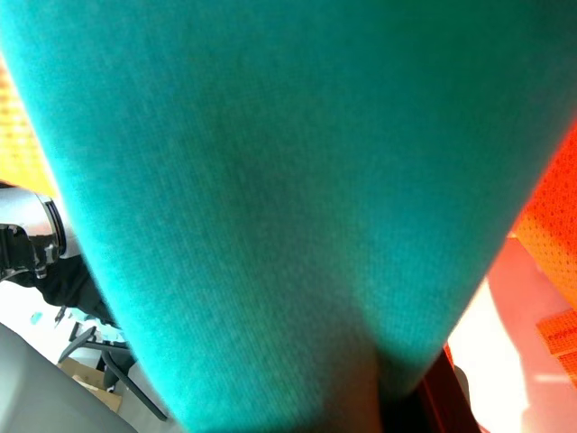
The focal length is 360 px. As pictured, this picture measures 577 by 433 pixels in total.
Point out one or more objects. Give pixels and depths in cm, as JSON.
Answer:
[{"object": "teal strap", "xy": [252, 207], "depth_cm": 4.9}]

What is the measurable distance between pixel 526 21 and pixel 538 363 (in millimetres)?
215

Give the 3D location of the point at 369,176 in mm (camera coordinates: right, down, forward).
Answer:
(12, -6, 51)

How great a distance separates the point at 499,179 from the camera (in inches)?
2.07

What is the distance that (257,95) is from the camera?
0.047 metres

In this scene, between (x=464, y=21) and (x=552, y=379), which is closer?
(x=464, y=21)

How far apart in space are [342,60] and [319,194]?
18 mm

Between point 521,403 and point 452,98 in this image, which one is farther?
point 521,403

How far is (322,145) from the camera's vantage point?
0.162 feet

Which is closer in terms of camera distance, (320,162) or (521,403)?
(320,162)

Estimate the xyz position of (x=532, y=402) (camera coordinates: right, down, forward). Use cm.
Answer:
(13.5, 10.1, 19.0)

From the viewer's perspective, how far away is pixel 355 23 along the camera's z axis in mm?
45

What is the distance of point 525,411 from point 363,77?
0.225 meters

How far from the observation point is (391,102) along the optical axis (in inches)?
1.92

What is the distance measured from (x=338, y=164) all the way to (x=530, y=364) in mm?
218

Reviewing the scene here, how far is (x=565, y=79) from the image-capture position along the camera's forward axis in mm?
49

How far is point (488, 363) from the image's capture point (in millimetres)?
214

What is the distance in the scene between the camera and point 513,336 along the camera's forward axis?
210mm
